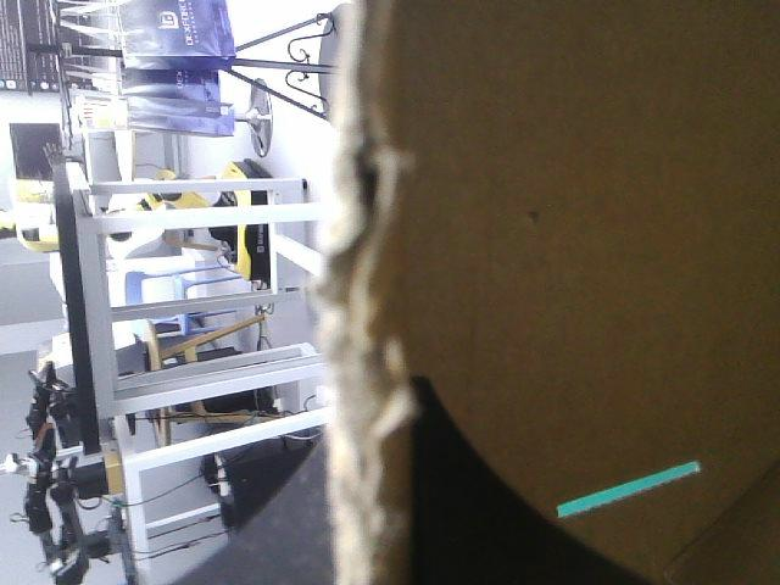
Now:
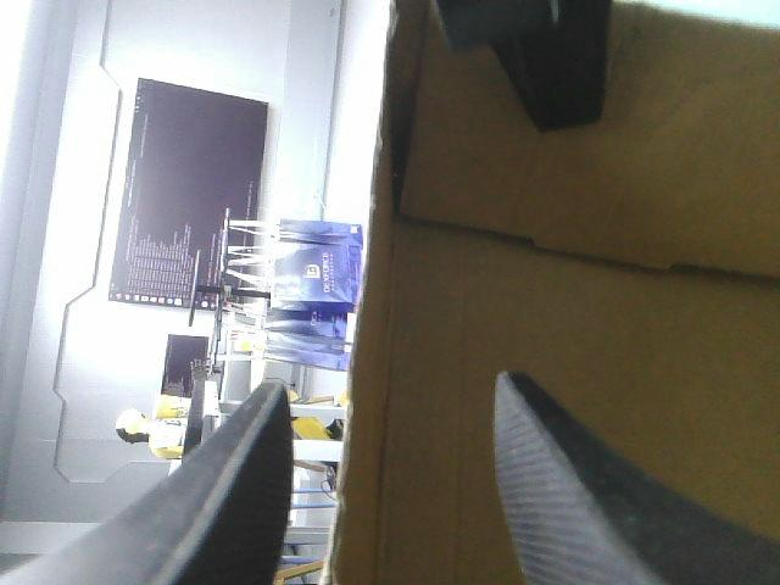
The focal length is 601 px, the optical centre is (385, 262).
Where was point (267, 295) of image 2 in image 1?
[118, 53]
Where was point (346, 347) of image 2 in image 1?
[223, 108]
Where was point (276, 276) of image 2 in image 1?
[124, 27]
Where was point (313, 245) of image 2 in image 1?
out of view
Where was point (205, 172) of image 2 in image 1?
out of view
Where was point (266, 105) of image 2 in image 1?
out of view
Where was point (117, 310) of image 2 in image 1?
out of view
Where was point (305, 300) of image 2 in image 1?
[166, 55]
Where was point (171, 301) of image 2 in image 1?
[2, 84]
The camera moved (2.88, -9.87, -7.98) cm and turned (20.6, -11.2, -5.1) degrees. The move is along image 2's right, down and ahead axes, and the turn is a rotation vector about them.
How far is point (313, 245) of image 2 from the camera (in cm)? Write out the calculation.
In image 1: out of view, so can't triangulate
Depth by eye: about 231.1 cm
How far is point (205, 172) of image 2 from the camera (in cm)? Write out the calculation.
In image 1: out of view, so can't triangulate
Depth by eye: about 388.5 cm
